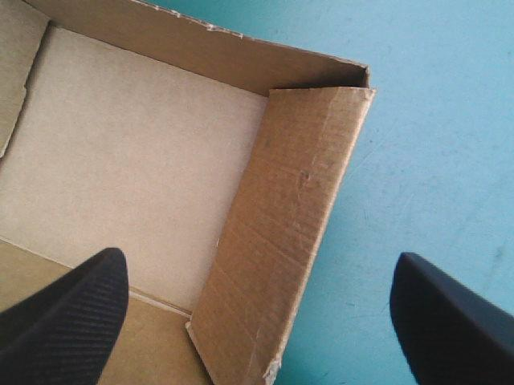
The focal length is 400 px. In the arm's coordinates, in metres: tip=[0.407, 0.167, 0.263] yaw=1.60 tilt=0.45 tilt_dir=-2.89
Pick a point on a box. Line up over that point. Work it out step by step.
Box: pixel (185, 142)
Spot straight below the gripper: (276, 246)
Offset right in the picture ≈ -0.075 m
Offset up in the picture ≈ 0.069 m
Picture right, in the arm's axes = (cos(yaw), sin(yaw)) = (cos(1.60), sin(1.60)) = (-0.029, 1.000)
Picture up, in the arm's axes = (-sin(yaw), cos(yaw)) = (-1.000, -0.029)
Move = offset right × picture right + offset up × picture up = -0.075 × (-0.029, 1.000) + 0.069 × (-1.000, -0.029) = (-0.067, -0.077) m
Target = tip + move = (0.407, 0.167) + (-0.067, -0.077) = (0.340, 0.090) m
Distance to move = √((-0.067)² + (-0.077)²) = 0.102 m
Lined up to begin with (within 0.02 m)? 0.102 ≥ 0.02, so no
